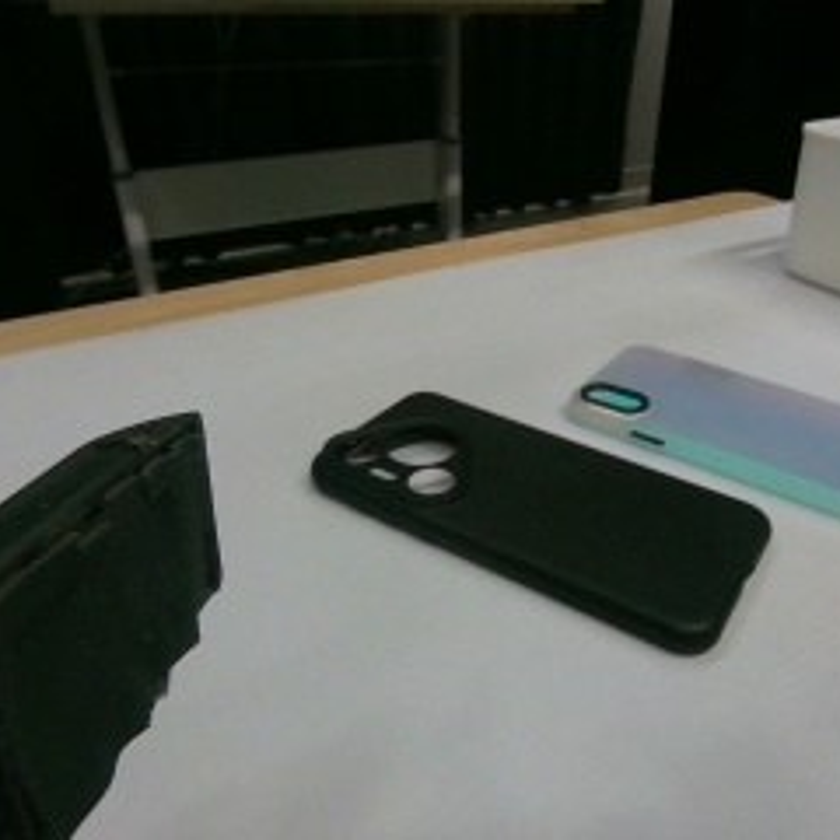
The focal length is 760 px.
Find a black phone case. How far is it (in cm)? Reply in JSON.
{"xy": [631, 544], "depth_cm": 25.9}
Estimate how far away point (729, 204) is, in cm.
71.4
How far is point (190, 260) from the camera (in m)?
2.110
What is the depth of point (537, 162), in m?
2.565
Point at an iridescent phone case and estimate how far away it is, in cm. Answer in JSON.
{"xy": [824, 453], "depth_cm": 31.9}
